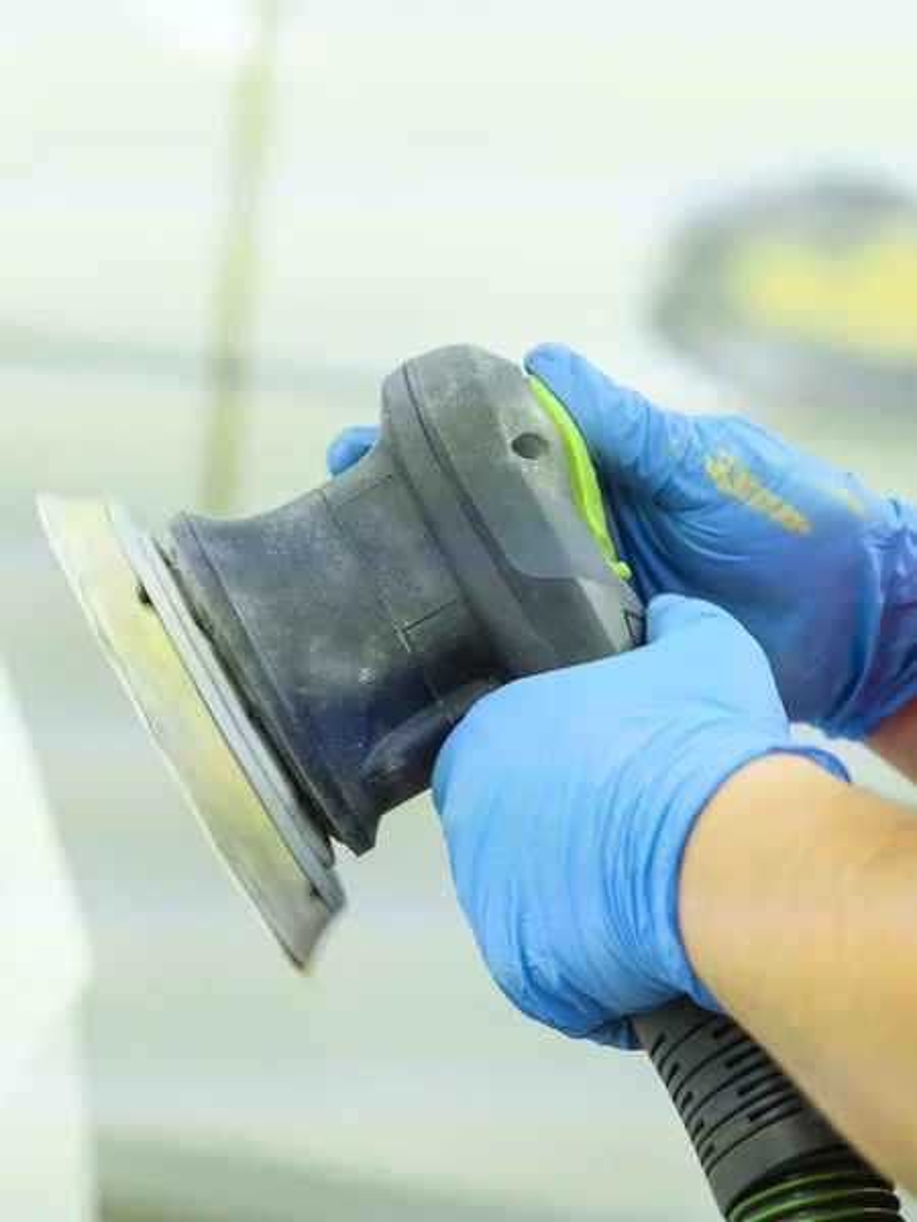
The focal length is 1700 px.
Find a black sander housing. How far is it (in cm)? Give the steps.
Position in the image: (406, 589)
Endpoints: (272, 740), (549, 422)
Span in the image = √((549 - 272)² + (740 - 422)²) = 422 px
Real span ≈ 12.3 cm
Depth = focal length × real span / span in the image = 1700 × 12.3 / 422 = 49.5 cm
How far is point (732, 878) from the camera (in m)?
0.41
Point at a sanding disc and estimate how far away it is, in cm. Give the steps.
Position in the image: (198, 717)
Endpoints: (72, 502), (320, 933)
Span in the image = √((320 - 72)² + (933 - 502)²) = 497 px
Real span ≈ 13.7 cm
Depth = focal length × real span / span in the image = 1700 × 13.7 / 497 = 46.9 cm
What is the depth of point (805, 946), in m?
0.39
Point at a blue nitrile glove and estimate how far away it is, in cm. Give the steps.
Position in the image: (604, 815)
Endpoints: (514, 1003), (702, 603)
Span in the image = √((702 - 514)² + (1003 - 603)²) = 442 px
Real span ≈ 12.2 cm
Depth = focal length × real span / span in the image = 1700 × 12.2 / 442 = 46.9 cm
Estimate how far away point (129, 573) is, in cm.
47.6
